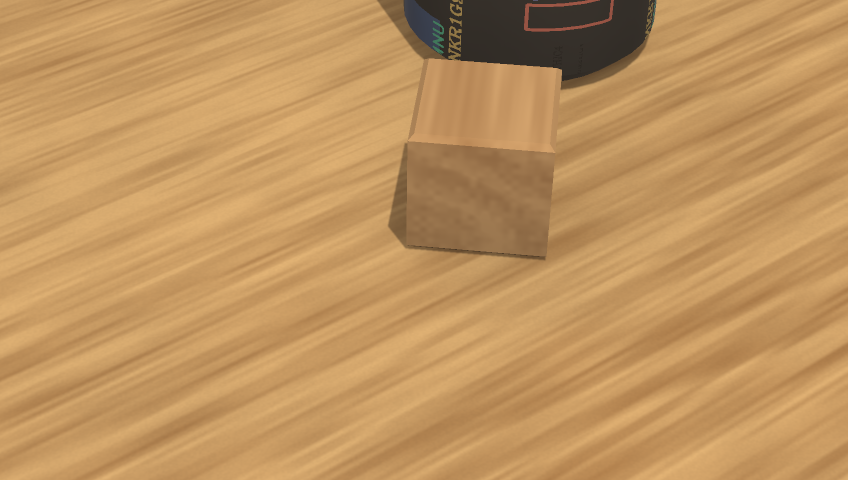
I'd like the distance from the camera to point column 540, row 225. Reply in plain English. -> Maybe 37.3 centimetres.
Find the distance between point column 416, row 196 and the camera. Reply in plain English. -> Depth: 37.1 centimetres.
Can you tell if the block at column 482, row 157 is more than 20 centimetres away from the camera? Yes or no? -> Yes.
